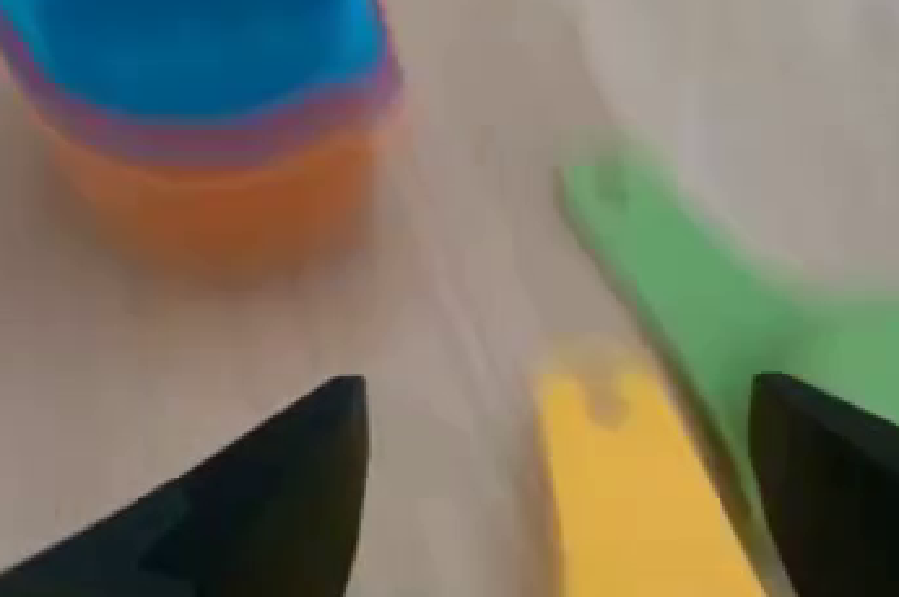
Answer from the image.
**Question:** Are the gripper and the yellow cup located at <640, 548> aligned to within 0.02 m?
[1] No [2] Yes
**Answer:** 1

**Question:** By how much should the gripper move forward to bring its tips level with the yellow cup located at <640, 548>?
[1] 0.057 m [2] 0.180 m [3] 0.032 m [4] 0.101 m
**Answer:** 3

